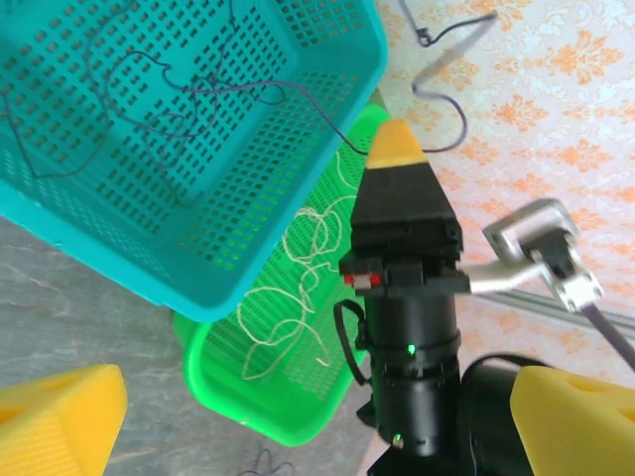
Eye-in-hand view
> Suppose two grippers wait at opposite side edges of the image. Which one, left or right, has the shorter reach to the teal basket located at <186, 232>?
left
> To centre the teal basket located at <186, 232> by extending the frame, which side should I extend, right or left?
left
